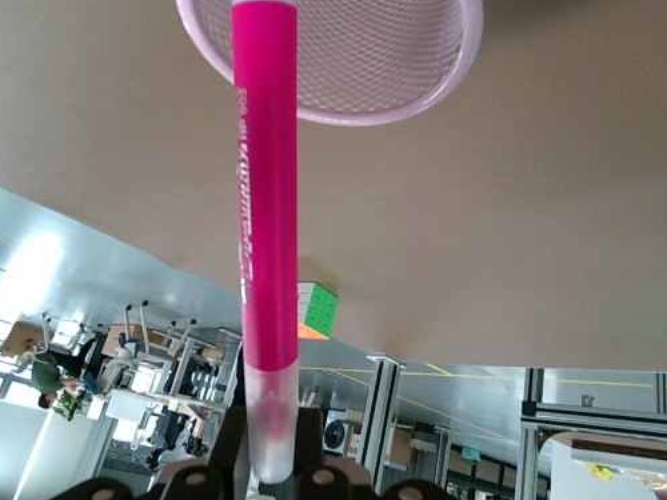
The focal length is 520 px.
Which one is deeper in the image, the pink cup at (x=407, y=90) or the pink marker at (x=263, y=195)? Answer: In this photo, of the pink marker at (x=263, y=195) and the pink cup at (x=407, y=90), the more distant one is the pink cup.
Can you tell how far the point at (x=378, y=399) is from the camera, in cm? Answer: The camera sees the point at (x=378, y=399) at a depth of 101.0 cm.
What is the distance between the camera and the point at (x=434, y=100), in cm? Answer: In this image, the depth of the point at (x=434, y=100) is roughly 16.7 cm.
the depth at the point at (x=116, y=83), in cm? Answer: The distance between the lens and the point at (x=116, y=83) is 35.2 cm.
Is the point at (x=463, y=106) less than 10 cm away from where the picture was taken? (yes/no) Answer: No
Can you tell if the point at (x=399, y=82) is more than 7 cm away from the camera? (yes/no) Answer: Yes
